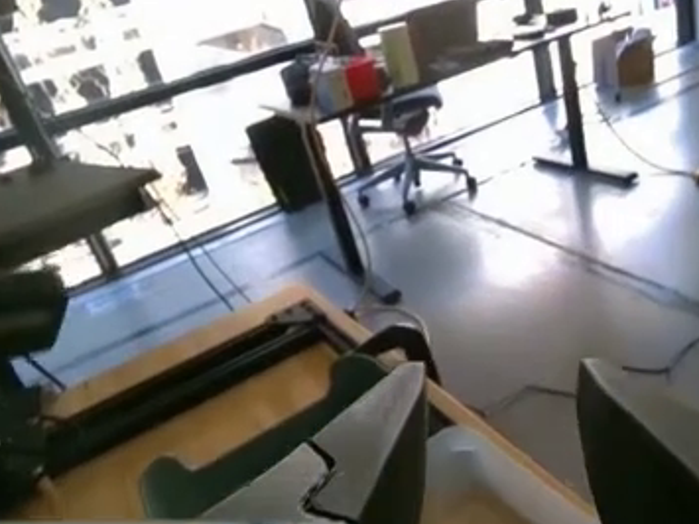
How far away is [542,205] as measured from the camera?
10.092 ft

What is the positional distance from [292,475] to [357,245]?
123.53 inches

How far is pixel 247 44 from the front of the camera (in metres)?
3.710

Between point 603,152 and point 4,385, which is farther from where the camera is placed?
point 603,152

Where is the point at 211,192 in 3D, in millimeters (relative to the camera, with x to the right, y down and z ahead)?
(-775, -404, 3853)

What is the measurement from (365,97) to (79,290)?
2.184 metres

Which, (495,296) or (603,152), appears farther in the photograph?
(603,152)

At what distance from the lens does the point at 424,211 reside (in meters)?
3.453

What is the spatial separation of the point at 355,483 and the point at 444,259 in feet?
9.379

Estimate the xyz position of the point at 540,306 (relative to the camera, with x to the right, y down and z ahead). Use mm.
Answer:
(712, 164, 2289)

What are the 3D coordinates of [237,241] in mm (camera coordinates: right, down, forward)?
(-623, -118, 3798)

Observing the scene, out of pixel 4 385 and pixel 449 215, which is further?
pixel 449 215

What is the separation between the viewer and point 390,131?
3406mm

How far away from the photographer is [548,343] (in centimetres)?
206.8

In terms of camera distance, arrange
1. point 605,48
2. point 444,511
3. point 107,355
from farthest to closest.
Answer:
point 605,48, point 107,355, point 444,511

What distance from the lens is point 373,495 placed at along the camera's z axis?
0.062 meters

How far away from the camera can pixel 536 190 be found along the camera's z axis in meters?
3.283

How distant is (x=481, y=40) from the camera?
107.04 inches

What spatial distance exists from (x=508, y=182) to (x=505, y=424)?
196.9 cm

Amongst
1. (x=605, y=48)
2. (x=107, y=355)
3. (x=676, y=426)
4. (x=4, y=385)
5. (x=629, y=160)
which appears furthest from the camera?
(x=605, y=48)

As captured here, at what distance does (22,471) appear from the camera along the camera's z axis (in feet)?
2.190

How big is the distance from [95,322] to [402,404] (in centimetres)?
346.9

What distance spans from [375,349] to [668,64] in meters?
4.977
